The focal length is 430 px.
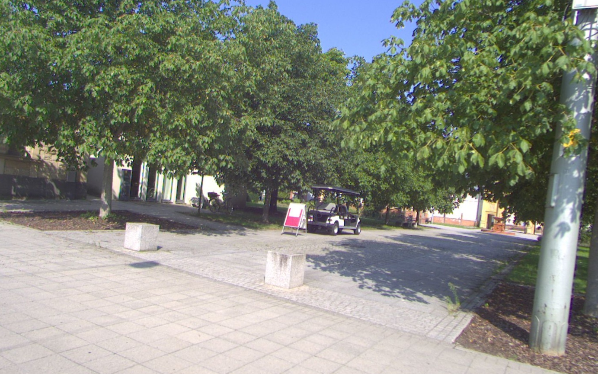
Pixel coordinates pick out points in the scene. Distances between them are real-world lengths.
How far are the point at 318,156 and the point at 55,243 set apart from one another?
10.3 m

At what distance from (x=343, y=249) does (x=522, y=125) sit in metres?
7.59

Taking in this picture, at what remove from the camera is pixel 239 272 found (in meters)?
7.42

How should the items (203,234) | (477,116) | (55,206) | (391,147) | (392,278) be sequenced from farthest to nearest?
(55,206) > (203,234) > (392,278) > (391,147) > (477,116)

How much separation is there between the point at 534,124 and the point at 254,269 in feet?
16.7

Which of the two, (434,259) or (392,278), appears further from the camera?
(434,259)

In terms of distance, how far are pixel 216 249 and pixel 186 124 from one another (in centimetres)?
379

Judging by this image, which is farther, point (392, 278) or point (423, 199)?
point (423, 199)

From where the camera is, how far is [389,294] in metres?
6.99

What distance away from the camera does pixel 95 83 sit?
9551mm

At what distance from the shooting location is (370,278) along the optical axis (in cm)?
818

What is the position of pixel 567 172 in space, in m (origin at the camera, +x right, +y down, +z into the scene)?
(3.03, -0.15, 4.86)

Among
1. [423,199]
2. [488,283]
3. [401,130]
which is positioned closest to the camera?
[401,130]

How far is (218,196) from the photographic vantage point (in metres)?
26.4

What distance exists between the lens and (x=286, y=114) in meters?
17.2

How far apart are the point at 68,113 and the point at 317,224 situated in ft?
31.7

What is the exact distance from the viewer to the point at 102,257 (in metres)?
7.52

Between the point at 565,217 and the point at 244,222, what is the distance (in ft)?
49.3

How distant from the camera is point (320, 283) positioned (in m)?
7.12

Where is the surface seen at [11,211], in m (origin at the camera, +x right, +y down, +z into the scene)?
(-8.95, 0.74, 13.18)

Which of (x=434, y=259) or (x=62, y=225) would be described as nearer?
(x=62, y=225)

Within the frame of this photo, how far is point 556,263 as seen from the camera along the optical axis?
4.83m

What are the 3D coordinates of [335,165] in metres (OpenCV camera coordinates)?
(1.71, -0.93, 19.85)
